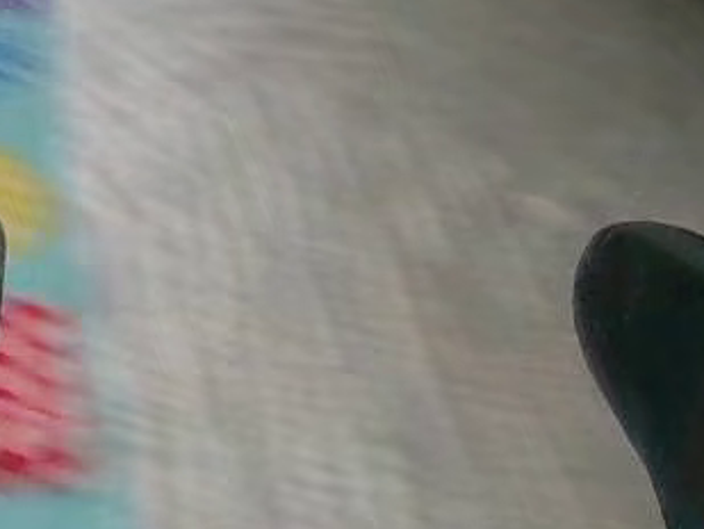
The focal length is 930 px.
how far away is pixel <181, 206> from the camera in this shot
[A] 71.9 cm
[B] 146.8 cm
A
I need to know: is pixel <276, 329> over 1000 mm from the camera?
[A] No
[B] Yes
A
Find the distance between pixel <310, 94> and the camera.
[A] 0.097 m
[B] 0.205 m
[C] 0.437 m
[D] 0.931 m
D
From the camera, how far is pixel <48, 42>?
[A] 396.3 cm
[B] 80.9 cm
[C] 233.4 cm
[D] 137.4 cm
B
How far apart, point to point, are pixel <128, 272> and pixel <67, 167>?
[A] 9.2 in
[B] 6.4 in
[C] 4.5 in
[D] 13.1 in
C
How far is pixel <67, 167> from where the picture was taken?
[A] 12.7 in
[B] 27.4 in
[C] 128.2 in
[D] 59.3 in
B
